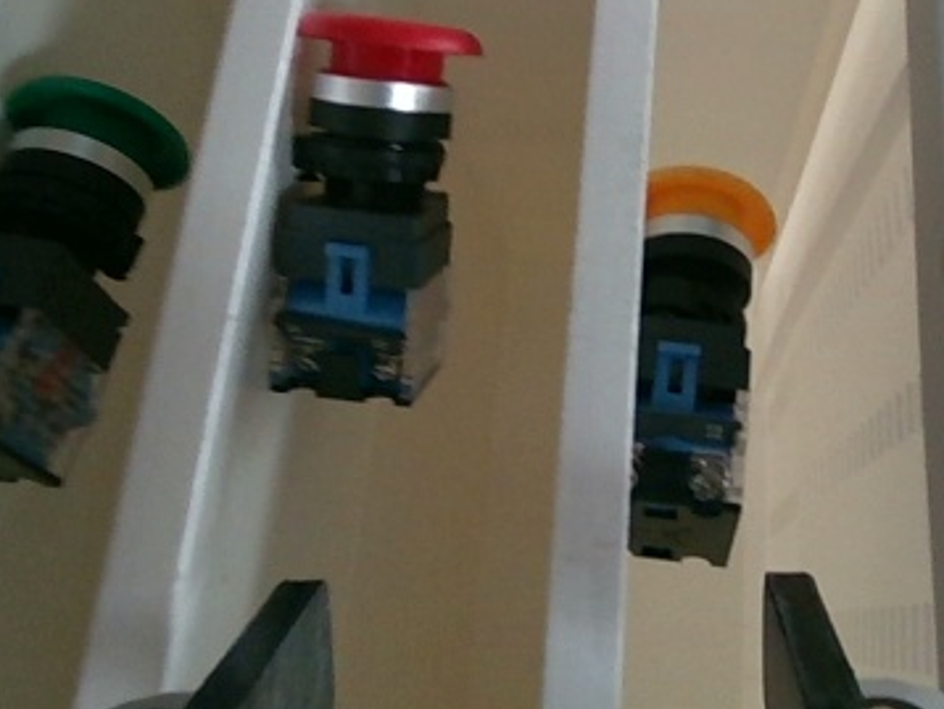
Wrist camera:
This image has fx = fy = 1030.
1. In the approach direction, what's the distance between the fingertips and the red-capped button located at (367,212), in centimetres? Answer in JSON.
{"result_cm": 4.3}
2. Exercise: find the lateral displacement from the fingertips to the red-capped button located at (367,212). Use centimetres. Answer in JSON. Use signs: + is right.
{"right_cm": -3.9}
